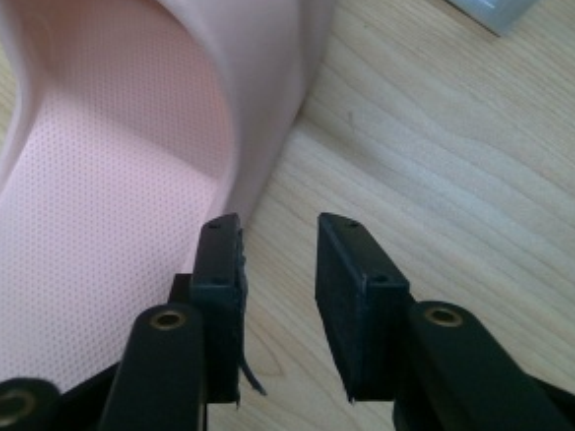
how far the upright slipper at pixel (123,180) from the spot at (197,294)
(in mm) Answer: 83 mm
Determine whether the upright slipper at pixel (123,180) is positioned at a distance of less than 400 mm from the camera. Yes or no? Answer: yes
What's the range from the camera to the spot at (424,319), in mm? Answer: 74 mm
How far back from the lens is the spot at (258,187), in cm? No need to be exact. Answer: 16 cm
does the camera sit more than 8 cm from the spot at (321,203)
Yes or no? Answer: yes
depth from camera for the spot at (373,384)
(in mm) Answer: 81 mm
